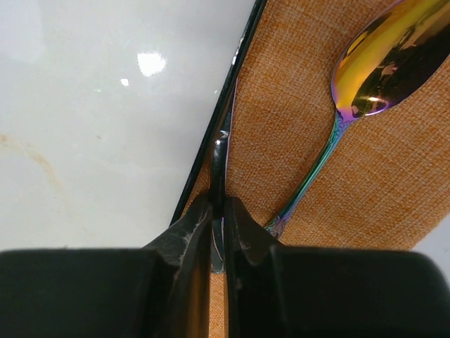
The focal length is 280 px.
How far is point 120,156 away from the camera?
0.436 ft

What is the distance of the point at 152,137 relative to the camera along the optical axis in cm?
12.7

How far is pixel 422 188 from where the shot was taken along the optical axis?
0.124 m

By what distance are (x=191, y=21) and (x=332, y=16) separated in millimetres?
52

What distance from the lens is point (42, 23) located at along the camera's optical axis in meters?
0.104

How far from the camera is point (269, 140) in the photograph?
12.9 cm

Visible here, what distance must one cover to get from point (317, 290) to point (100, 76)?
4.54 inches

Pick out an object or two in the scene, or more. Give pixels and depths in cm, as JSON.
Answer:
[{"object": "iridescent spoon", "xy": [380, 63], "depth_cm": 9.9}, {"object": "thin steel utensil", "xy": [219, 151], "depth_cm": 12.8}]

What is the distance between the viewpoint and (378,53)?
0.097 meters

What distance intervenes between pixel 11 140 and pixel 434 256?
250mm

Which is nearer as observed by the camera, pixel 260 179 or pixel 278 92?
pixel 278 92

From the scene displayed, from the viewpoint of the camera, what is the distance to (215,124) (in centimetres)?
12.3

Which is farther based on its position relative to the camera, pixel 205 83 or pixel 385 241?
pixel 385 241

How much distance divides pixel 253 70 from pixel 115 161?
7.7 centimetres

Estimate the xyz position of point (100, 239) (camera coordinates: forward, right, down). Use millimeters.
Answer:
(160, -72, 42)

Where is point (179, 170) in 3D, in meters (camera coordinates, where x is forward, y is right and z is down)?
(0.135, -0.021, 0.002)

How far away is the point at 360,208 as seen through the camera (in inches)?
5.52

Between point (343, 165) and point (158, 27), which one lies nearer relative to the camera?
point (158, 27)
